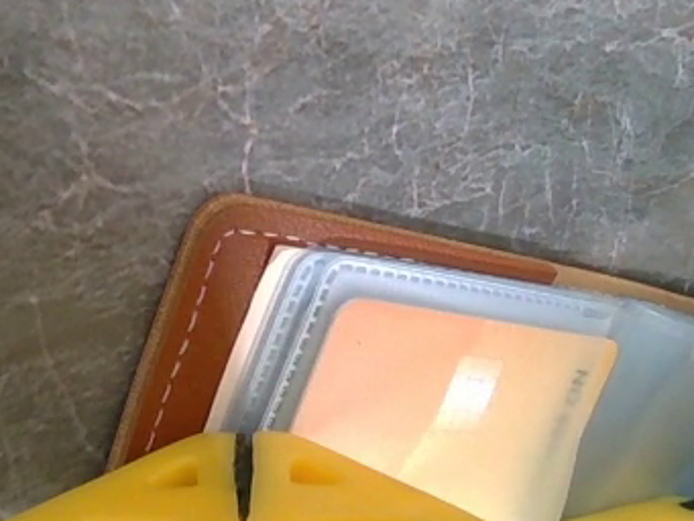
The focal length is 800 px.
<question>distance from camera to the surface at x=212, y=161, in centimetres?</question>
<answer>Around 8.2 cm.</answer>
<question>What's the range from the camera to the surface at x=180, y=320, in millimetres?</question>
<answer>The depth is 86 mm.</answer>
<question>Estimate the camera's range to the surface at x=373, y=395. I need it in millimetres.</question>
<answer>Somewhere near 104 mm.</answer>
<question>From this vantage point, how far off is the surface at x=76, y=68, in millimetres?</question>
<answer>69 mm.</answer>
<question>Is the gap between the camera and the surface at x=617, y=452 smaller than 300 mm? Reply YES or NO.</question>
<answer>YES</answer>
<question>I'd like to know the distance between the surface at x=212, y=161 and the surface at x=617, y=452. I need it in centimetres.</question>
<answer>Just about 9.8 cm.</answer>
